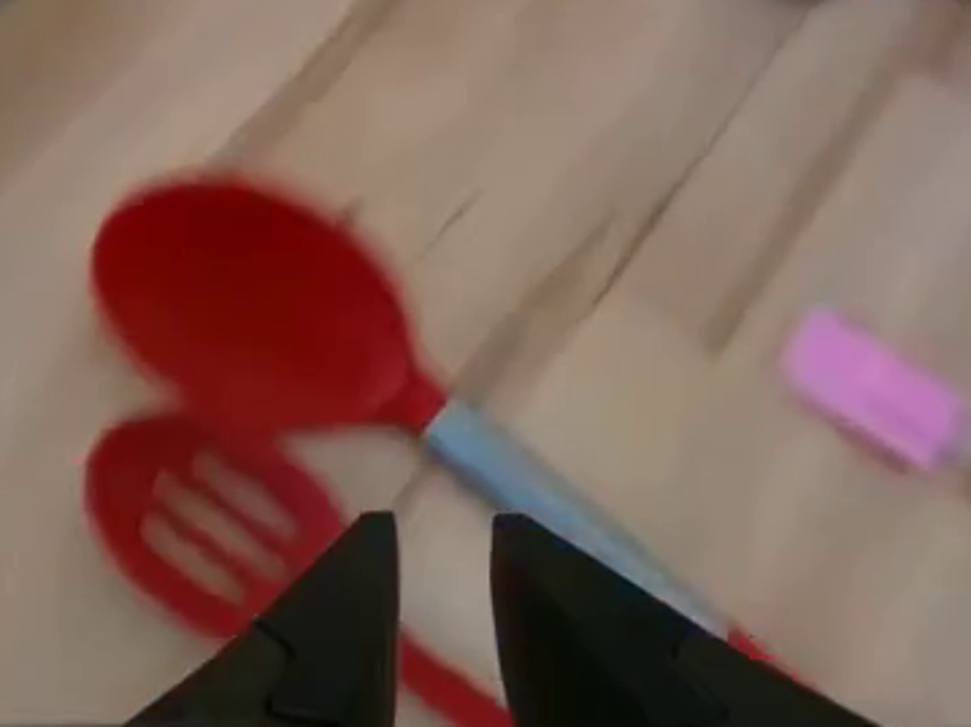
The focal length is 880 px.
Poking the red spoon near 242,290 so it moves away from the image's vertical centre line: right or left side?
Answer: right
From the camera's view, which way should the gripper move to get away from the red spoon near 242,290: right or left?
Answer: right
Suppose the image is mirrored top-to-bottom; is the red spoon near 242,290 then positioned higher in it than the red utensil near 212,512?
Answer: no
